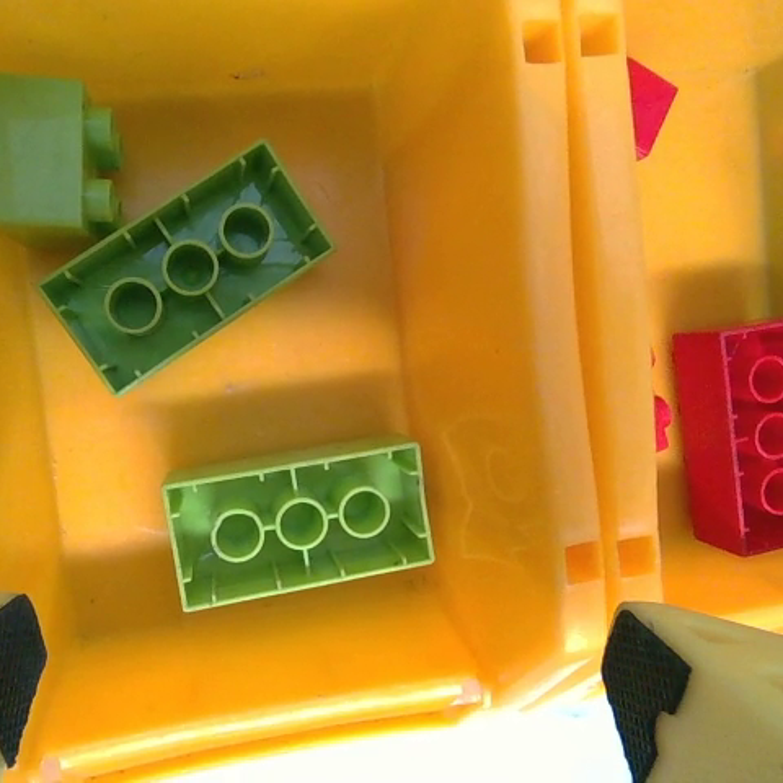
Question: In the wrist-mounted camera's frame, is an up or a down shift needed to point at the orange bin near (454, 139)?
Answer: Up

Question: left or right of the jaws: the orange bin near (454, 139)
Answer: Right

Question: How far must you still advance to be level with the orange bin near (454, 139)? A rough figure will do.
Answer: 7 cm

